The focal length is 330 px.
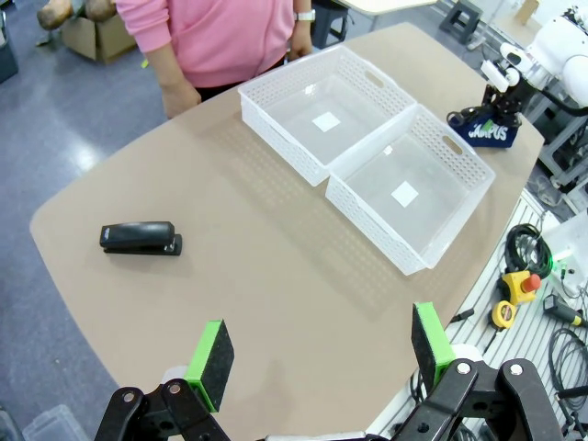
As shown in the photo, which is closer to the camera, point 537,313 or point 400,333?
point 400,333

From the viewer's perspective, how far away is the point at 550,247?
0.748 meters

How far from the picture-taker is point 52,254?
0.421m

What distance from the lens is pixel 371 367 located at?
44.6 cm

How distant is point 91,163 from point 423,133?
1.599 metres

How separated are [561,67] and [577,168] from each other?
2260mm

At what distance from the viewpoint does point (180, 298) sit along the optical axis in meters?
0.441

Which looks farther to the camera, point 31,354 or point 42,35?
point 42,35

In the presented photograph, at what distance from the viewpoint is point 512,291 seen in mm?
660

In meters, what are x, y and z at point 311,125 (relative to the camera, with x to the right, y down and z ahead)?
(0.031, -0.194, 0.625)

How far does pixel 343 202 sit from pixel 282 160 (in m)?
0.134

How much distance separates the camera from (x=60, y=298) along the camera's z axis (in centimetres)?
121.5

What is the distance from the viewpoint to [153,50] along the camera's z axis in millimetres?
589

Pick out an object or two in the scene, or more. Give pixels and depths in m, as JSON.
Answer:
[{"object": "tabletop", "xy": [276, 275], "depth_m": 0.483}]

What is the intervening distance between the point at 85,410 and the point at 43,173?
4.008 ft

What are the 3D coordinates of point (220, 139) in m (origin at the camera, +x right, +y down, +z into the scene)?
(-0.133, -0.154, 0.571)

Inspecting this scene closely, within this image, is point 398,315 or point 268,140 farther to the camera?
point 268,140

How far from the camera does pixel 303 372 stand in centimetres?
42.8
